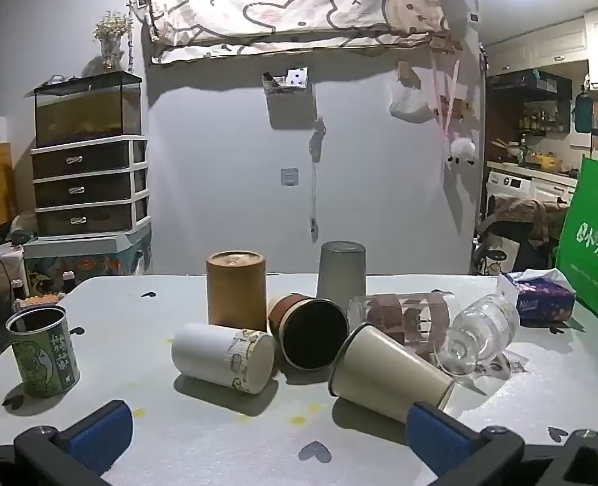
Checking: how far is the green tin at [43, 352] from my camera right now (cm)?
~35.5 centimeters

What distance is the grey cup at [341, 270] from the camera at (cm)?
~52.9 centimeters

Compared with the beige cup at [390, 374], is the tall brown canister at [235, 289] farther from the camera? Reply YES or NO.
YES

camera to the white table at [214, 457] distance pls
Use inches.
~12.0 inches

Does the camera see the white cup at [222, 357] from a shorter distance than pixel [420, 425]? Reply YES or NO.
NO

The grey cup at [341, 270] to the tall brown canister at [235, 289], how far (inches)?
~6.0 inches

